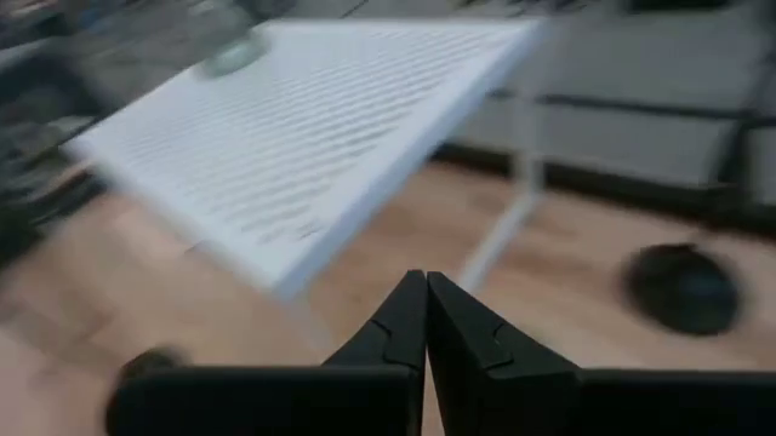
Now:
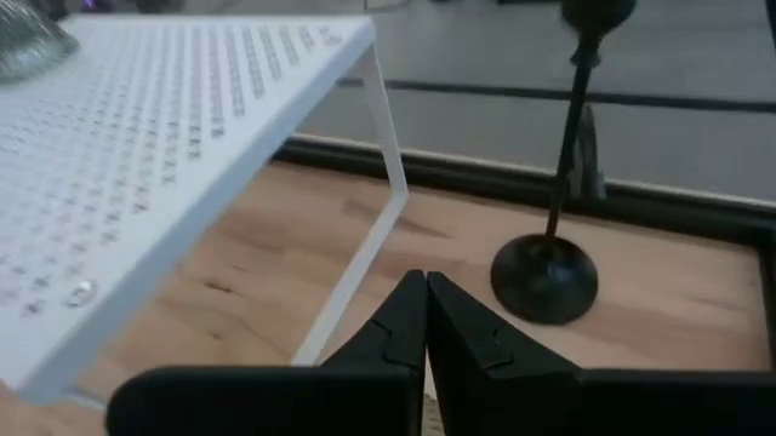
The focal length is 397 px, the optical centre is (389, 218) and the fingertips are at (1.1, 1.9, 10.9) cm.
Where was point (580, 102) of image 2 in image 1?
[744, 122]
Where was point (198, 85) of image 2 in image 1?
[369, 87]
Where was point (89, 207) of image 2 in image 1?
[295, 175]
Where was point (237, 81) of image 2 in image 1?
[404, 83]
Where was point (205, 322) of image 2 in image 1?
[351, 289]
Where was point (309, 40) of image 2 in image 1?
[473, 44]
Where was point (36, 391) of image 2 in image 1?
[284, 289]
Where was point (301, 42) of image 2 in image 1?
[465, 46]
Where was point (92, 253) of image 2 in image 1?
[313, 200]
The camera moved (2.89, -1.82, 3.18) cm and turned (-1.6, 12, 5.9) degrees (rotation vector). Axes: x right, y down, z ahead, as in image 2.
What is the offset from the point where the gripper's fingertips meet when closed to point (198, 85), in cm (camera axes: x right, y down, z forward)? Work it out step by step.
Same point in image 1: (369, 87)
Lens distortion: small
With the camera's turn undone = (369, 87) rotated by (1.6, -12, -5.9) degrees = (268, 77)
Disparity in x = 268 - 198 = 70 px
Pixels from centre = 268 - 389 = -121 px
Depth = (focal length * move right - pixels from centre * move ahead) / disparity = (397 * 2.89 - (-121) * 3.18) / 70 = (1147.33 - (-384.78)) / 70 = 1532.11 / 70 = 21.9 cm
Right of the camera = (x - centre x) * depth / focal length = (198 - 389) * 21.9 / 397 = -10.5 cm
Down from the camera = (y - centre y) * depth / focal length = (85 - 218) * 21.9 / 397 = -7.3 cm
From the fingertips = (right, down, depth) - fingertips = (-10.5, -7.3, 21.9) - (1.1, 1.9, 10.9) = (-11.6, -9.2, 11.0) cm
Would closing now pinch that exact spot? no
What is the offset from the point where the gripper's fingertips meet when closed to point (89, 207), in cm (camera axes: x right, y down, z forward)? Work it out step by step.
Same point in image 1: (295, 175)
Lens distortion: small
With the camera's turn undone = (295, 175) rotated by (1.6, -12, -5.9) degrees = (196, 175)
Disparity in x = 196 - 89 = 107 px
Pixels from centre = 196 - 389 = -193 px
Depth = (focal length * move right - pixels from centre * move ahead) / disparity = (397 * 2.89 - (-193) * 3.18) / 107 = (1147.33 - (-613.74)) / 107 = 1761.07 / 107 = 16.5 cm
Right of the camera ≈ -12.7 cm
Down from the camera ≈ -0.4 cm
From the fingertips = (right, down, depth) - fingertips = (-12.7, -0.4, 16.5) - (1.1, 1.9, 10.9) = (-13.8, -2.3, 5.6) cm
Would closing now pinch that exact spot? no
